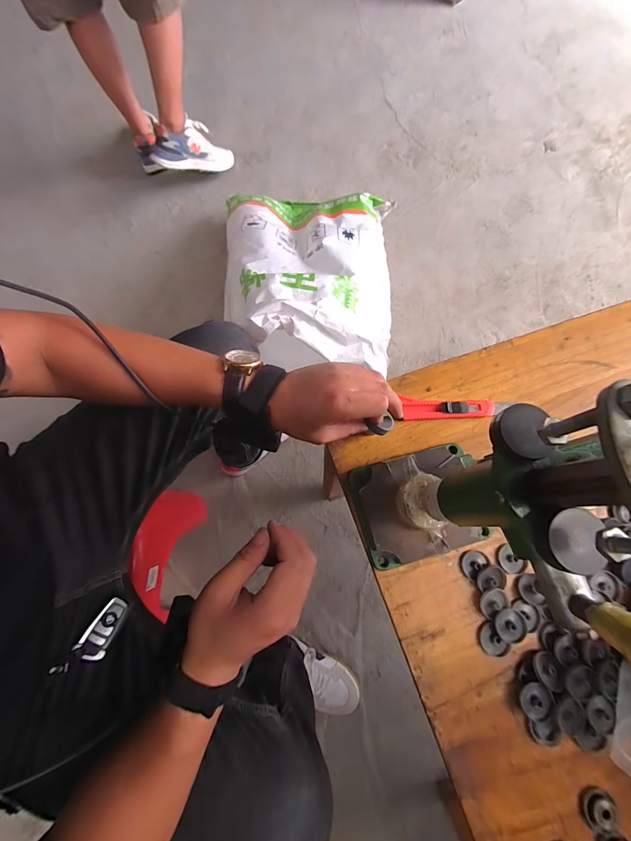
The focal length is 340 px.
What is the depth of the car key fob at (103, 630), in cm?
44.3
